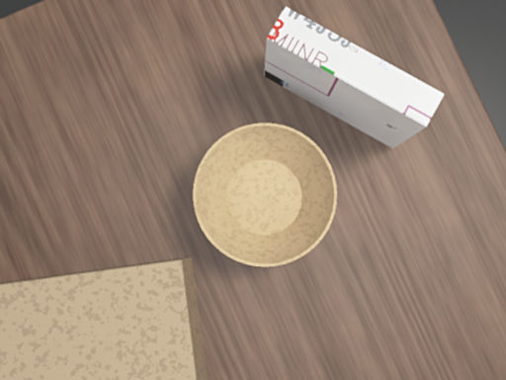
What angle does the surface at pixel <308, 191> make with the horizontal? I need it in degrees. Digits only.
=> 51
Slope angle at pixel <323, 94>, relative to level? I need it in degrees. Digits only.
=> 90
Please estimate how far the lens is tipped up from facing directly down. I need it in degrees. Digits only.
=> 5
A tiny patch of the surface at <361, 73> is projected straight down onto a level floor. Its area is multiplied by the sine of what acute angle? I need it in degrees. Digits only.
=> 90
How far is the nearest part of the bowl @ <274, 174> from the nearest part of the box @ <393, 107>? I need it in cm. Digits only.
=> 3.0
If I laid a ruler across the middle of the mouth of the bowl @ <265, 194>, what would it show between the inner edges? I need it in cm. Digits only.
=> 9.2
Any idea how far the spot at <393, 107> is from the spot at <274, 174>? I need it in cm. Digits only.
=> 10.6
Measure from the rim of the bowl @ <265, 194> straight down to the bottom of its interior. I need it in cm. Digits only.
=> 2.7
